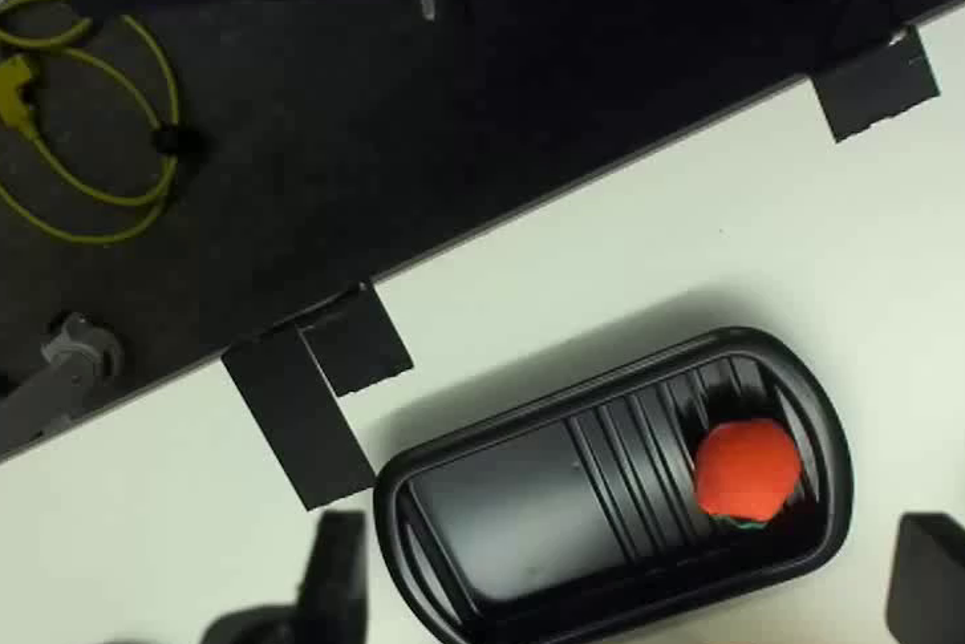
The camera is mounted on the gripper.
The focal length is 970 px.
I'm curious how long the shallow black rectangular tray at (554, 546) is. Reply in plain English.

Looks like 26.1cm.

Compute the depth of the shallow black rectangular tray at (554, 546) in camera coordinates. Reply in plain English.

The shallow black rectangular tray at (554, 546) sits about 58.4cm away.

